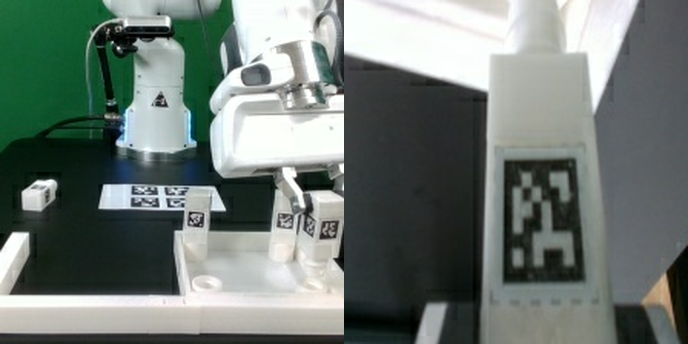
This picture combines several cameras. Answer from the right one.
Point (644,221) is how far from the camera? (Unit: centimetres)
28.8 cm
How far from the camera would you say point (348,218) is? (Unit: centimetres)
27.8 cm
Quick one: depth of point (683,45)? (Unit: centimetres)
18.7 cm
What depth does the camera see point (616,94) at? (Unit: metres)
0.207 m
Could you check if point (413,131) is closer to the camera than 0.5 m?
yes
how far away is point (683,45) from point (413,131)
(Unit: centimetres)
18.2 cm
